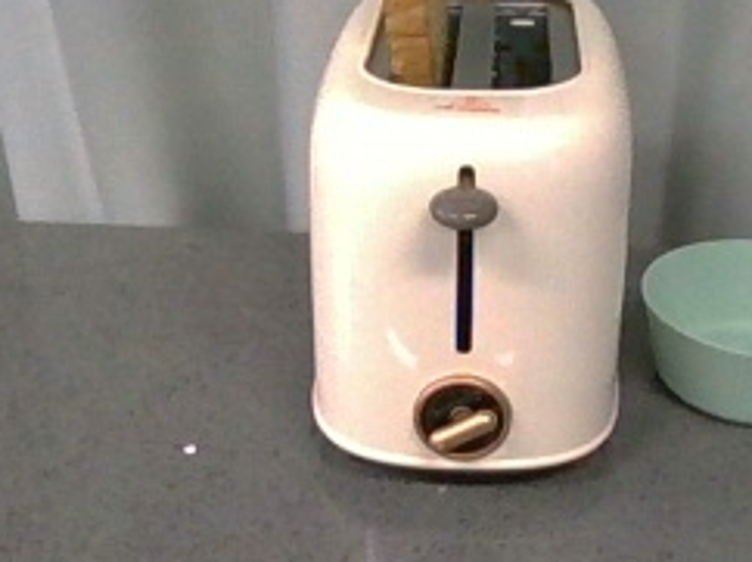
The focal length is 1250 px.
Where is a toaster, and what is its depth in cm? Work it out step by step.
Location: (473, 194)
Edges: (312, 226), (626, 226)
Size in the image = 626 - 312 = 314 px
Physical size ≈ 12.2 cm
Distance = focal length × physical size / size in the image = 1250 × 12.2 / 314 = 48.6 cm
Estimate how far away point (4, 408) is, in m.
0.589
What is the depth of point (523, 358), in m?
0.489
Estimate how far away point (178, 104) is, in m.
0.735
